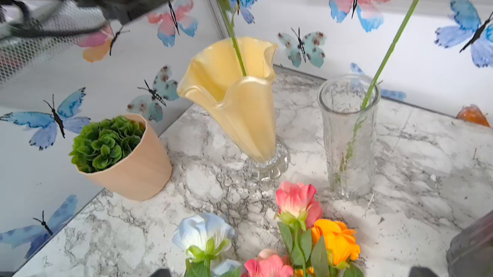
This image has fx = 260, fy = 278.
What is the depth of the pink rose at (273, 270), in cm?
33.3
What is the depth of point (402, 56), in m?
0.514
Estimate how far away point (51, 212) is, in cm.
56.0
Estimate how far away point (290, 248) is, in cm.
35.1
